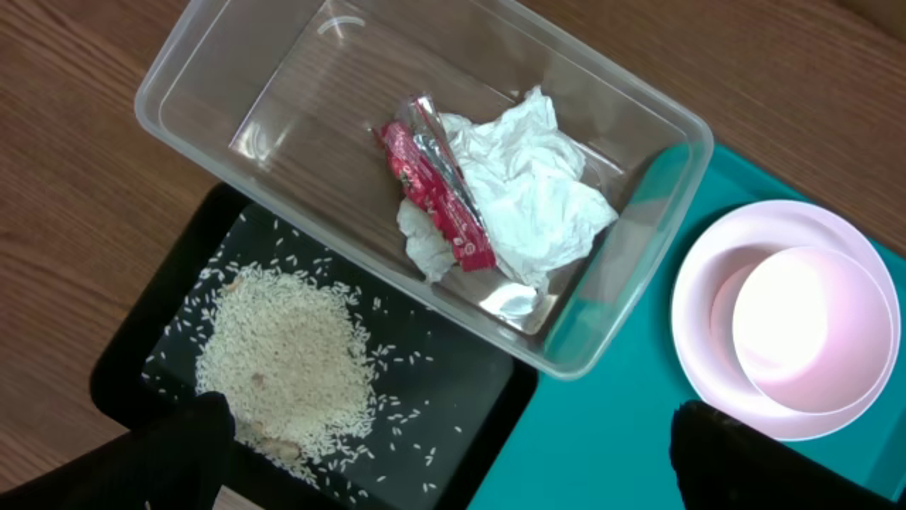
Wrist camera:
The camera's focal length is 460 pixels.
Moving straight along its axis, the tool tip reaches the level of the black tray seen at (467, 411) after 8 inches.
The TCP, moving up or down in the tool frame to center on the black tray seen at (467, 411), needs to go 8 inches down.
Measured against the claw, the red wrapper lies left.
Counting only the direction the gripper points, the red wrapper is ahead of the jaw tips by 9 inches.
